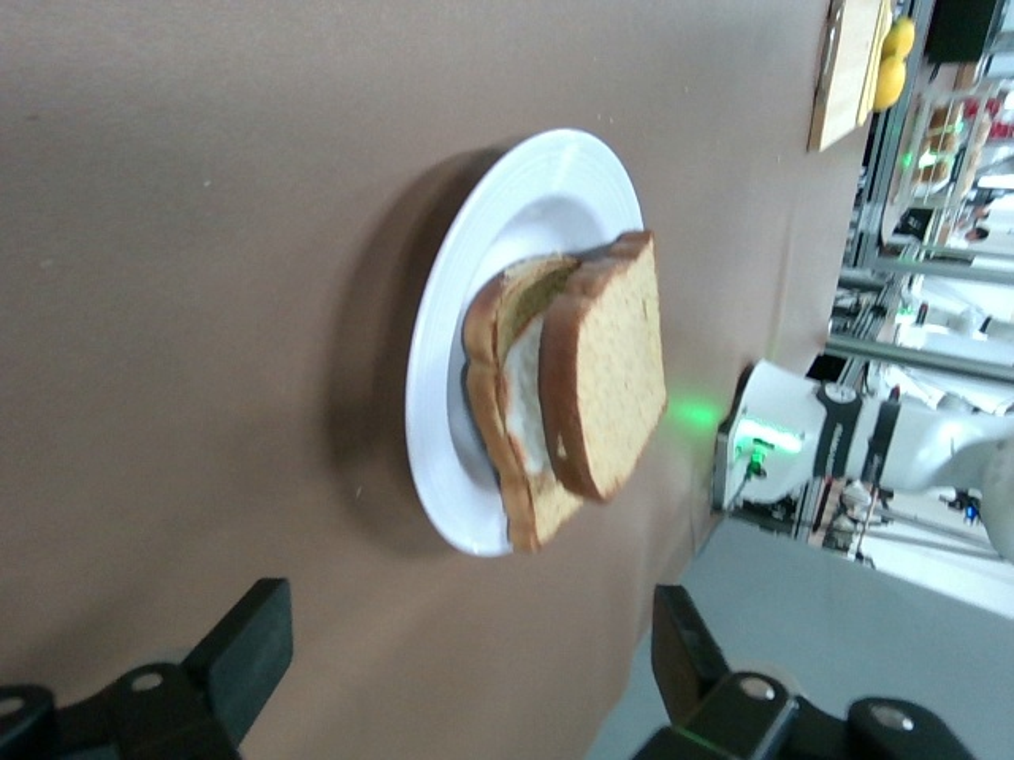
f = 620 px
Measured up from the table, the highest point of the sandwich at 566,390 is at 82 millimetres.
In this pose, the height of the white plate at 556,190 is 36 millimetres.
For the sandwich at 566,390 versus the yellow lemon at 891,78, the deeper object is the yellow lemon.
